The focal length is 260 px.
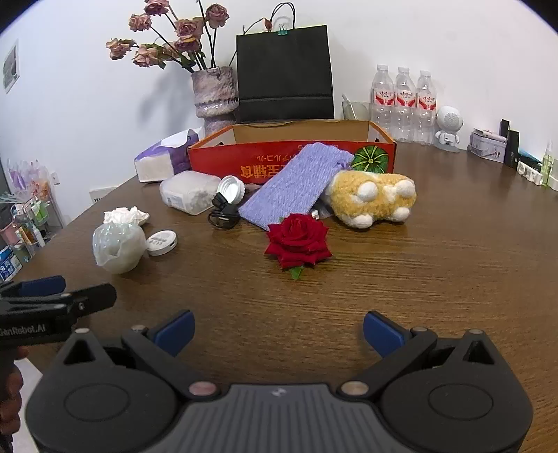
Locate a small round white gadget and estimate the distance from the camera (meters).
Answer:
(160, 242), 0.278 meters

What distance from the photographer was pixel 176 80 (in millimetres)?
717

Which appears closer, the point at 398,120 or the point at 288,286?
the point at 288,286

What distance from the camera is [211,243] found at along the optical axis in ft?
0.93

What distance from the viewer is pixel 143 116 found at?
821mm

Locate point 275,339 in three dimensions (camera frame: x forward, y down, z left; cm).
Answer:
(17.8, 6.3, 0.3)

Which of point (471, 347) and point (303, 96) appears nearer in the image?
point (471, 347)

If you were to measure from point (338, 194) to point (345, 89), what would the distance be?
0.57m

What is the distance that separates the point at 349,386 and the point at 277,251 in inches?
7.21

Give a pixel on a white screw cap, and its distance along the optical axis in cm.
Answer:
(230, 189), 34.5 cm

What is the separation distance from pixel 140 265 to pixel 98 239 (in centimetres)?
6.0

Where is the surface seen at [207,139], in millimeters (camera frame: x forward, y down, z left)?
(448, -214, 139)

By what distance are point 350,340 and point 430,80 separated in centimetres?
74.2

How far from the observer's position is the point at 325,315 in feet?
0.63

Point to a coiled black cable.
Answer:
[223, 213]

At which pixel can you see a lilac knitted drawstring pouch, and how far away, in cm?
(293, 186), 29.5 cm

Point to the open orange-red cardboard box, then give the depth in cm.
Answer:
(279, 153), 36.8 cm

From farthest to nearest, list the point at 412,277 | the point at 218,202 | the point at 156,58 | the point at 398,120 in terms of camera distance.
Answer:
the point at 398,120 > the point at 156,58 > the point at 218,202 > the point at 412,277

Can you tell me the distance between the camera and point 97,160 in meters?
0.99

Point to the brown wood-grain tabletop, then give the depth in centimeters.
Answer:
(384, 279), 21.6 centimeters

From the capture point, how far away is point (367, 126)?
51.3 cm

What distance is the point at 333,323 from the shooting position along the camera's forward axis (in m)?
0.18

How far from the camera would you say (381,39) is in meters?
0.51
